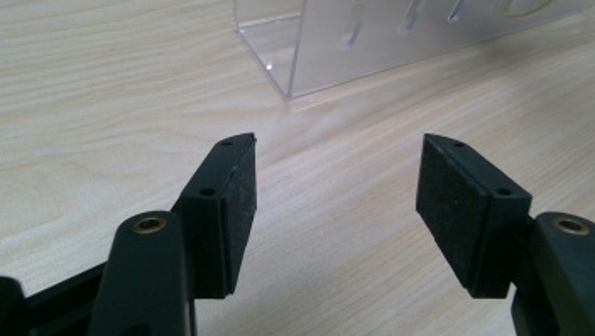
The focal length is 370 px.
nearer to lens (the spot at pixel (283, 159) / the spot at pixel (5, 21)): the spot at pixel (283, 159)
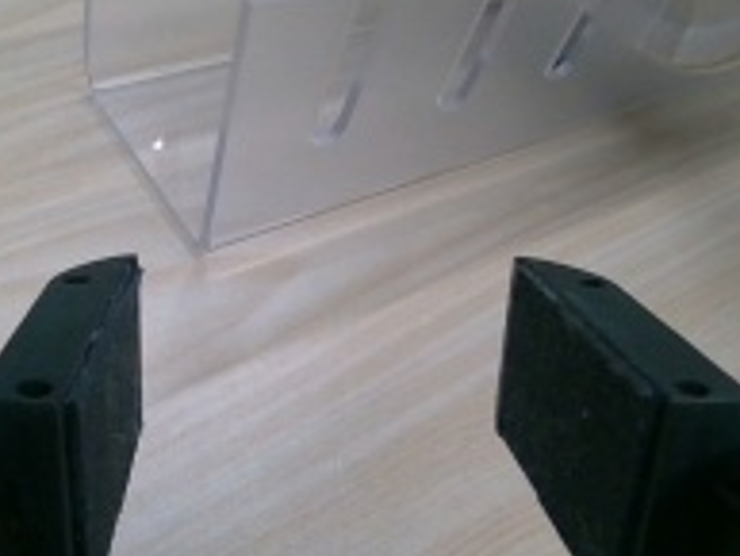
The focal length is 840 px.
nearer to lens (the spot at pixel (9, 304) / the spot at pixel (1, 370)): the spot at pixel (1, 370)
